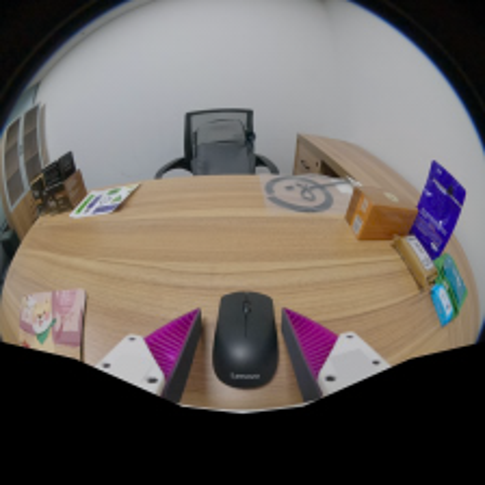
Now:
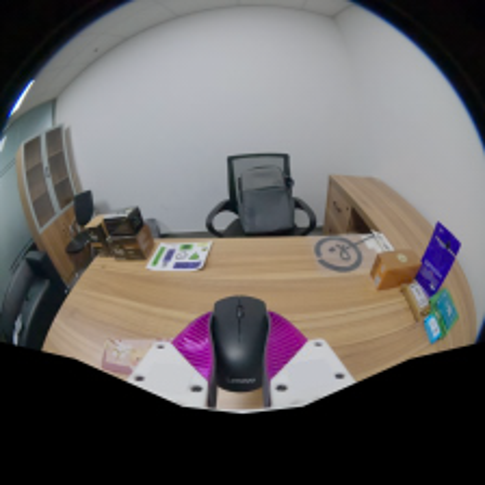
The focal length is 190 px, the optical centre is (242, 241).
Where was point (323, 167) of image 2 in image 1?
[293, 130]
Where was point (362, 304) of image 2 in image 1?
[336, 255]
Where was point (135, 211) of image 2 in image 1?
[67, 155]
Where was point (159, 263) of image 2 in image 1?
[82, 210]
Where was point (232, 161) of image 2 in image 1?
[191, 117]
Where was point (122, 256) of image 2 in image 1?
[55, 209]
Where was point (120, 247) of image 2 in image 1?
[52, 198]
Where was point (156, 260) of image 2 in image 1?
[81, 208]
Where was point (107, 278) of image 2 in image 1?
[39, 233]
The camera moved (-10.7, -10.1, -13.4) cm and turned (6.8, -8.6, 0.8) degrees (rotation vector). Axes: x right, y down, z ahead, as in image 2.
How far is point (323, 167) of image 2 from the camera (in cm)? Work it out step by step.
In image 1: (293, 130)
Lens distortion: too large to triangulate
Depth by eye ≈ 145.6 cm
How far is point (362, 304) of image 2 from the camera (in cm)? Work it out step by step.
In image 1: (336, 255)
Lens distortion: too large to triangulate
Depth by eye ≈ 37.2 cm
